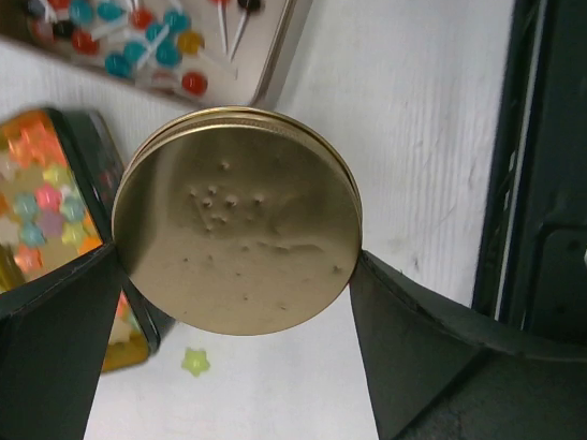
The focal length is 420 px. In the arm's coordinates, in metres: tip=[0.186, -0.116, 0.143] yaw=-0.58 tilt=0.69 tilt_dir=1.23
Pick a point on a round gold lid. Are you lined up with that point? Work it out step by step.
Round gold lid: pixel (237, 209)
Going straight down, the gripper lands at: (234, 258)
Gap right in the picture ≈ 0.003 m
Gap up in the picture ≈ 0.020 m
Picture right, in the arm's axes = (cos(yaw), sin(yaw)) = (cos(-0.58), sin(-0.58)) = (0.836, -0.548)
Picture up, in the arm's axes = (-sin(yaw), cos(yaw)) = (0.548, 0.836)
Move = gap right * picture right + gap up * picture up = 0.003 * (0.836, -0.548) + 0.020 * (0.548, 0.836) = (0.013, 0.015) m
Target = tip + move = (0.186, -0.116) + (0.013, 0.015) = (0.199, -0.101) m
Length of the move = sqrt(0.013^2 + 0.015^2) = 0.01985 m
Lined up (within 0.02 m)? 0.01985 < 0.02, so yes
